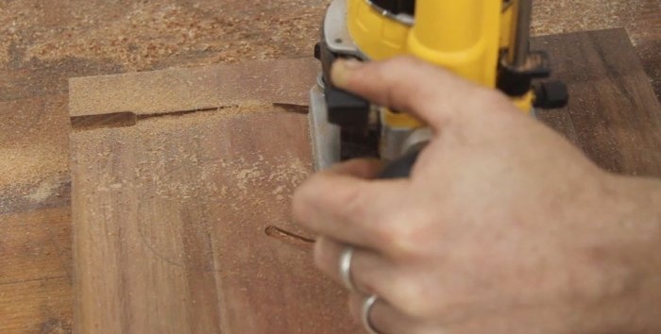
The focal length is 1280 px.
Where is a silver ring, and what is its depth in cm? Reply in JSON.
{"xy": [347, 268], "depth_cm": 54.6}
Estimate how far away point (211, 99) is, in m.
0.788
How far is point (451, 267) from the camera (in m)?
0.509
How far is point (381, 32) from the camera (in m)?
0.595
